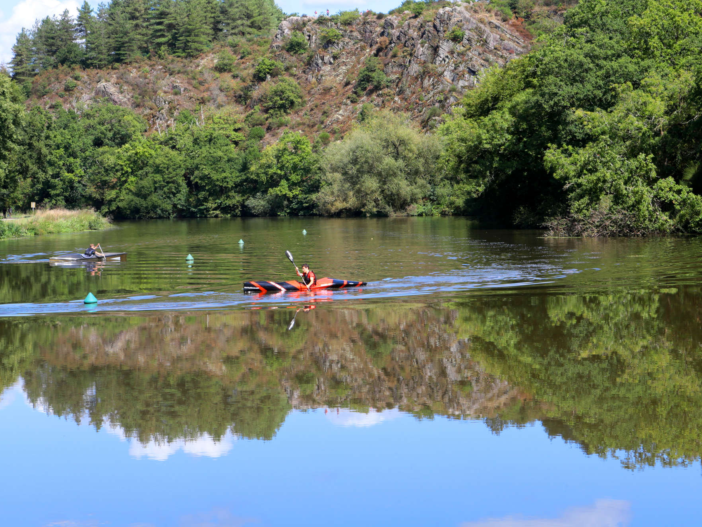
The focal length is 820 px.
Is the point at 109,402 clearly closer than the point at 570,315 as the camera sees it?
Yes

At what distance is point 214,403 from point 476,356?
17.4ft

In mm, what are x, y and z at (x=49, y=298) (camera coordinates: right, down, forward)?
(-9186, 1065, 24811)

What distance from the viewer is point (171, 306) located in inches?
883

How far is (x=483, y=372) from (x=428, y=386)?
4.18 feet

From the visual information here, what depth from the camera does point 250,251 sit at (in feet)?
143

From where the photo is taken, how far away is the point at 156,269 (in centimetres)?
3361

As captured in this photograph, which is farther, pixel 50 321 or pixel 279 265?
pixel 279 265

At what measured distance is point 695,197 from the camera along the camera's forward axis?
41.3m

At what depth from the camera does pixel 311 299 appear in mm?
23891

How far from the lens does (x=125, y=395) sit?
1273 cm

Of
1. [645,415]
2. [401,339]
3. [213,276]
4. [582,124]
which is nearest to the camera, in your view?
[645,415]

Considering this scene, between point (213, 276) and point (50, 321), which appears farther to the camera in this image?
point (213, 276)

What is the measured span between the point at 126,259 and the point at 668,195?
2747cm

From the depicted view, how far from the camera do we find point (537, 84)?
2051 inches

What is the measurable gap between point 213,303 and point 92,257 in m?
17.2

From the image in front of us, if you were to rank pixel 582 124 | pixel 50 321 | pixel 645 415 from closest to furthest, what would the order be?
pixel 645 415
pixel 50 321
pixel 582 124

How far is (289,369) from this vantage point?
14.6 meters

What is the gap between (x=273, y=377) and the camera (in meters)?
13.9

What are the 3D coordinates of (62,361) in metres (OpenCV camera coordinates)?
(-5.48, 1.86, 15.52)

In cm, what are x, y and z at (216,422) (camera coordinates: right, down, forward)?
(-184, 217, 1124)

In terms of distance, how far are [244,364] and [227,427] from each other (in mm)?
3797

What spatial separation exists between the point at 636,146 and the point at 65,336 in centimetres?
3334
